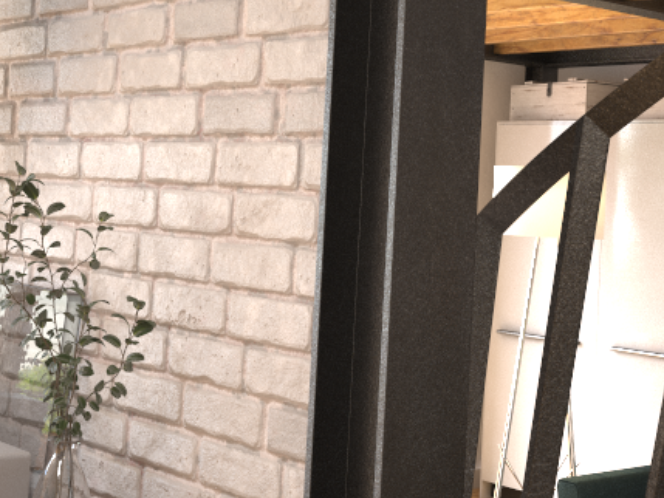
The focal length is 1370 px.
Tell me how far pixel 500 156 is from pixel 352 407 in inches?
224

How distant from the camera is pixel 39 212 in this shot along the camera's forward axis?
6.87ft

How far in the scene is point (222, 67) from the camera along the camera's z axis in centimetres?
199

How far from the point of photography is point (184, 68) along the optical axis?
6.80 feet

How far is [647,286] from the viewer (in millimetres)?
6522

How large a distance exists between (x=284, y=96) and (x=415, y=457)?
554mm

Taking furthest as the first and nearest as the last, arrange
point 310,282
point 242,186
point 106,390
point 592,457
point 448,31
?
point 592,457
point 106,390
point 242,186
point 310,282
point 448,31

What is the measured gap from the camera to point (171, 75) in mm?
2098

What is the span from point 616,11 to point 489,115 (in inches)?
87.6

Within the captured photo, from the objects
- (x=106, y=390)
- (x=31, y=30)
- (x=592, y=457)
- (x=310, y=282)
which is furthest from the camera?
(x=592, y=457)

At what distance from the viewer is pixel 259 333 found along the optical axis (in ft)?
6.26

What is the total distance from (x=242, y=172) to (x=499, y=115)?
5.81 meters

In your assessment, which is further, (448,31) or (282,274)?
(282,274)

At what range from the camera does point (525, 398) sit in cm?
713

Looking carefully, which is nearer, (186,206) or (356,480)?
(356,480)

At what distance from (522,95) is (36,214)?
5.46m

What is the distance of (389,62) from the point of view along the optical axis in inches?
64.8

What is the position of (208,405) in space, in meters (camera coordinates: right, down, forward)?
(-0.18, 0.22, 2.00)

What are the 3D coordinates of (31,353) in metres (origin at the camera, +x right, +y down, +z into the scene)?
(-0.51, 0.18, 2.38)

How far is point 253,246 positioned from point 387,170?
344 millimetres

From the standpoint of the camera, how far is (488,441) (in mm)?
7330

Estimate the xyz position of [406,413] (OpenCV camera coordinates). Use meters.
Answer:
(0.08, 0.19, 1.58)
